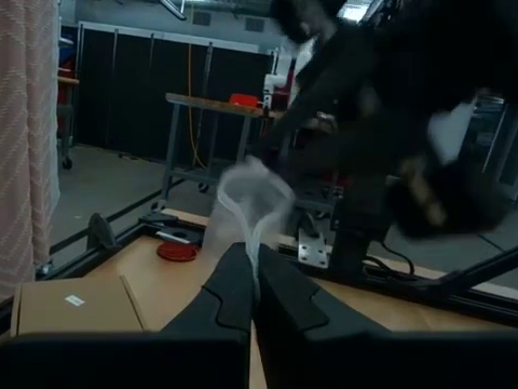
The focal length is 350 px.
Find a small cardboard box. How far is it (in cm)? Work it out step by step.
Position in the image: (86, 304)
Edge pixels: (13, 307), (136, 302)
Span in the image = √((136 − 13)² + (307 − 302)²) = 123 px
Real span ≈ 10.5 cm
Distance = focal length × real span / span in the image = 350 × 10.5 / 123 = 29.9 cm
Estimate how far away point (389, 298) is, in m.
0.545
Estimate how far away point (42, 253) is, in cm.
128.1
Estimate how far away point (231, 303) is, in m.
0.067
